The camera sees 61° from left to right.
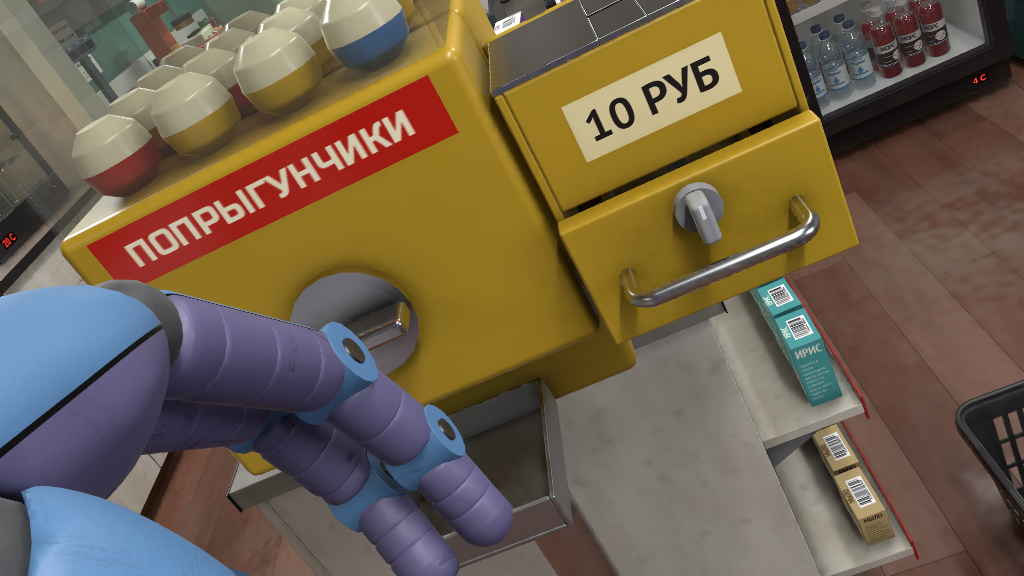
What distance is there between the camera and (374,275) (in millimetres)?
502

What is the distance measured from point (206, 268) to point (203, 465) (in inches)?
105.07

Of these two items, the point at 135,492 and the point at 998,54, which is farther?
the point at 135,492

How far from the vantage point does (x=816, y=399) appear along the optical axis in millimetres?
1101

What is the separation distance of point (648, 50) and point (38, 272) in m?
2.779

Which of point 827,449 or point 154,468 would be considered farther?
point 154,468

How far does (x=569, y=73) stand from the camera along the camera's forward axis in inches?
17.93

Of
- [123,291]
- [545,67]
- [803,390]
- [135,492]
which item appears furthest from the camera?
[135,492]

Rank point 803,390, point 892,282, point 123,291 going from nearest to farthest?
1. point 123,291
2. point 803,390
3. point 892,282

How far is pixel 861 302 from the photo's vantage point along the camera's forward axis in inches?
83.28

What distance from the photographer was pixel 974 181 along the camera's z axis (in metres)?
2.293

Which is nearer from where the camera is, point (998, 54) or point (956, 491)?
point (956, 491)

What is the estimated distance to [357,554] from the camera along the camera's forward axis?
1.090m

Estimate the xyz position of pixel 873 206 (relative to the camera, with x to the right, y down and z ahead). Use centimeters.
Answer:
(99.8, -22.5, 240.6)

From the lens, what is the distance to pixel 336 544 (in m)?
1.080

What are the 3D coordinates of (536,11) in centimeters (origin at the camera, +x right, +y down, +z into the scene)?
(6.3, -71.0, 223.8)

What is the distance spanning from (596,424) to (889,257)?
1494 millimetres

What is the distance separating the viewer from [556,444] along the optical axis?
613 mm

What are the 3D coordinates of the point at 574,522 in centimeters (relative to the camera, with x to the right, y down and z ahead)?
(5.4, 20.1, 74.6)

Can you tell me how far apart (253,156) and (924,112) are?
2567 mm

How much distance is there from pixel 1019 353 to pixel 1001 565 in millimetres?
517

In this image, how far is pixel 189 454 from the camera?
306.3 centimetres

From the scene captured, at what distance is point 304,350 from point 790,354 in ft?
3.301
